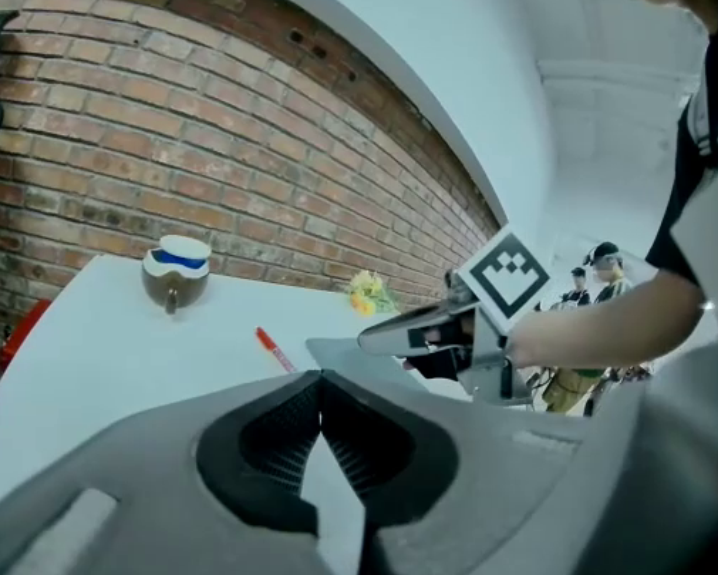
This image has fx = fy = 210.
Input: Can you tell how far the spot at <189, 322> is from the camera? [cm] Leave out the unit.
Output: 23.5
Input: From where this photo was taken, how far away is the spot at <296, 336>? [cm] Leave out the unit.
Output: 34.0
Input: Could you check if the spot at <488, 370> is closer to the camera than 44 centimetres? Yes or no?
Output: Yes.
